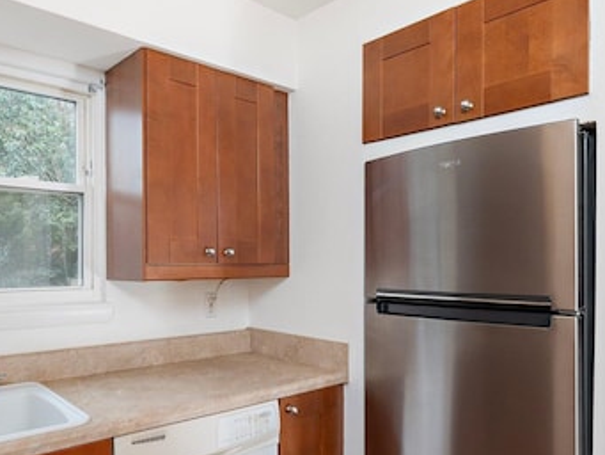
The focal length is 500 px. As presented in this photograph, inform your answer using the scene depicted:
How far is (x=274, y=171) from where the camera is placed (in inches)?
89.2

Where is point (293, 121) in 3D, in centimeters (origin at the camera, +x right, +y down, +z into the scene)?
(-5, -48, 236)

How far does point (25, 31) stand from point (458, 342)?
1.80 meters

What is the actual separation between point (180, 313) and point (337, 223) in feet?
2.78

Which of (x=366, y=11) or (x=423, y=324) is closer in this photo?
(x=423, y=324)

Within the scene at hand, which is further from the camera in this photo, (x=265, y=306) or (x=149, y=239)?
(x=265, y=306)

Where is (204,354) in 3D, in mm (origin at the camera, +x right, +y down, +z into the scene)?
(-474, 610, 2304)

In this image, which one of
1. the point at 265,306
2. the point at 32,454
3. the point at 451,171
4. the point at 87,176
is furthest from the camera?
the point at 265,306

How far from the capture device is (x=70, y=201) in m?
2.04

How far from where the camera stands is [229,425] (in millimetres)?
1625

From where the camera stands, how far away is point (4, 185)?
184cm

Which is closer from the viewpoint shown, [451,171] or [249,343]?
[451,171]

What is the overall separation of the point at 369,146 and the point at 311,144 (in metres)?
0.34

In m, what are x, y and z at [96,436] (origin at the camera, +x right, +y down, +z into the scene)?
(-0.58, 0.59, 1.31)

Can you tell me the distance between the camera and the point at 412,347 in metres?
1.76

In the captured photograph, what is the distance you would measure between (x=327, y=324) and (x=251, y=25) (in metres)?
1.32

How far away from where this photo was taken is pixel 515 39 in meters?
1.63

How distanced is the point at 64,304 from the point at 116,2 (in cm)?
115

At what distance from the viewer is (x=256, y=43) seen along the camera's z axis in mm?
2201

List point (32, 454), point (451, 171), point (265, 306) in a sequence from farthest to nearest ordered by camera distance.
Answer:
point (265, 306) → point (451, 171) → point (32, 454)

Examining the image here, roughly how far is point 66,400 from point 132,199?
759 millimetres

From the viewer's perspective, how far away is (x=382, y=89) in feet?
6.51

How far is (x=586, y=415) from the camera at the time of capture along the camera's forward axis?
1414 mm
